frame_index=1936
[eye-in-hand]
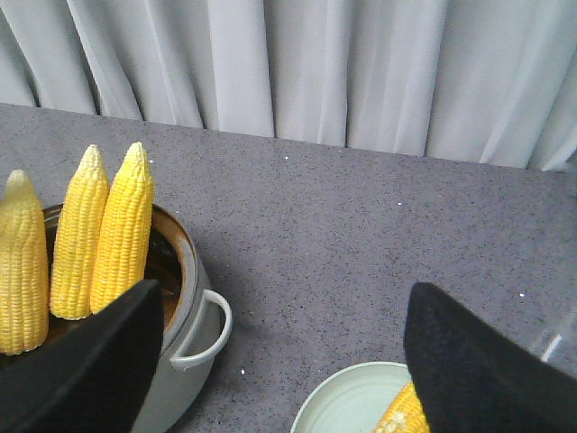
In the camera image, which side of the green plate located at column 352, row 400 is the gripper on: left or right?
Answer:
left
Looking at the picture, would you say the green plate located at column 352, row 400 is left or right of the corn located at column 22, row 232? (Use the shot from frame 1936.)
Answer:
right
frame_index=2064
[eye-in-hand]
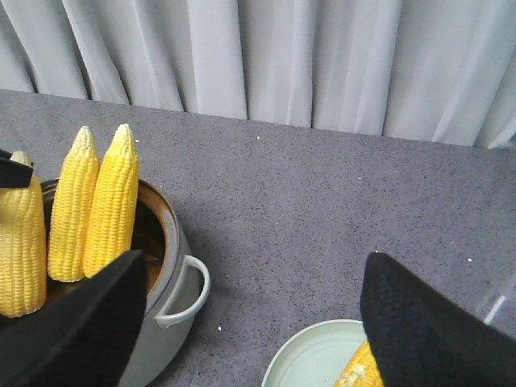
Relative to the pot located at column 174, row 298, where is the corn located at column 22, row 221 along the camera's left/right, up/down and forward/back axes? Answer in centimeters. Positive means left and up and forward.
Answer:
+14.4, +7.5, -0.3
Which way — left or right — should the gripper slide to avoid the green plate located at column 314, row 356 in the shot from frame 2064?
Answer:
left
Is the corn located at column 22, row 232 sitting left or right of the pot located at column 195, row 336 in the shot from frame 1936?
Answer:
left
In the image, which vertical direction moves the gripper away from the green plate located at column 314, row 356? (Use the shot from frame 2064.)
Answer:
up
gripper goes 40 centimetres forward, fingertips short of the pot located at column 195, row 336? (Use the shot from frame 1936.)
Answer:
no
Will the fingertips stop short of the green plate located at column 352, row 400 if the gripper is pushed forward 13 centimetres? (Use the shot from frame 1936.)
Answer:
yes
